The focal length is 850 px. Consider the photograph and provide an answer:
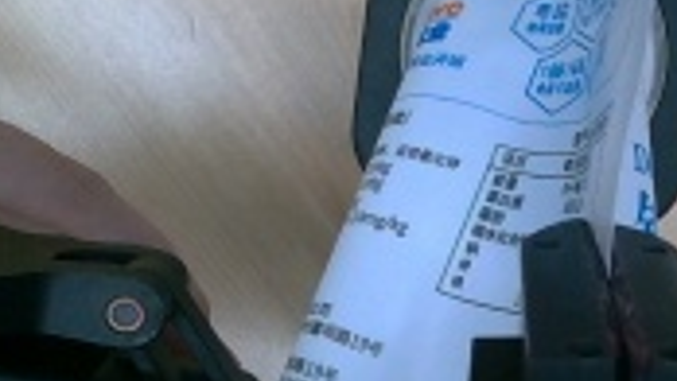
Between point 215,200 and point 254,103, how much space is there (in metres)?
0.03

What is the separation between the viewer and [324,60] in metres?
0.27

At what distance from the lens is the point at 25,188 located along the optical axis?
0.569 ft

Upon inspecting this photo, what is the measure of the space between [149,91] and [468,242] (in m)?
0.17

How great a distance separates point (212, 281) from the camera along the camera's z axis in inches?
11.05

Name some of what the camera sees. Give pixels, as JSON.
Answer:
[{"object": "pouch", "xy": [499, 165]}]

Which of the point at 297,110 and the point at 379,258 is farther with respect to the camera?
the point at 297,110

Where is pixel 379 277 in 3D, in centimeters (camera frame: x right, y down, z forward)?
(0.7, 1.4, 14.0)

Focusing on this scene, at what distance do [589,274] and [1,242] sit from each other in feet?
0.27

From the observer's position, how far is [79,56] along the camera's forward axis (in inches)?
11.27

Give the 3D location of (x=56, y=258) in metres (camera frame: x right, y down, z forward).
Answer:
(-0.037, 0.010, 0.126)

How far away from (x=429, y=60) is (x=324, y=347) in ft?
0.18

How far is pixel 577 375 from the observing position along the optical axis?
2.98 inches

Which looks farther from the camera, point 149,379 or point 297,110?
point 297,110

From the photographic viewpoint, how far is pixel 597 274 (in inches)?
3.72

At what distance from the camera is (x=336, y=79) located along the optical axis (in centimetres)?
27.0

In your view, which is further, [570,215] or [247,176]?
[247,176]

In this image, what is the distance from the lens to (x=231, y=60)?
27.7cm
